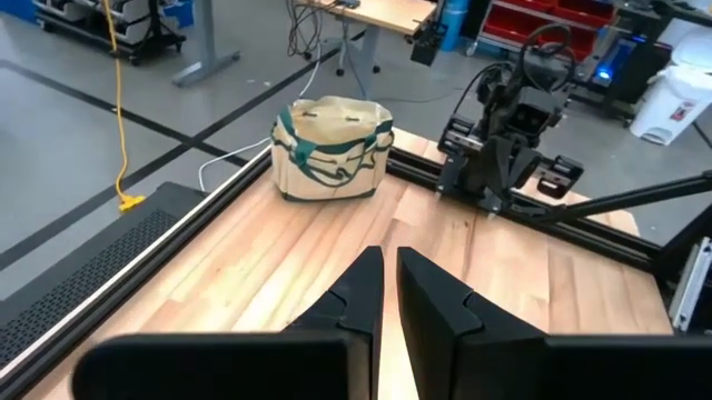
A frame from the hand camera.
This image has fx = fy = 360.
(1) So how far away from us is the spot at 308,49 in this picture?
Options: 121.7 in | 61.3 in
Solution: 121.7 in
(2) Which one is less deep in the scene, the spot at 205,98 or the spot at 122,240?
Options: the spot at 205,98 | the spot at 122,240
Solution: the spot at 122,240
(3) Can you measure the spot at 122,240 to the spot at 263,136?
Options: 17.4 in | 33.3 in | 122.0 in | 63.7 in
Solution: 63.7 in
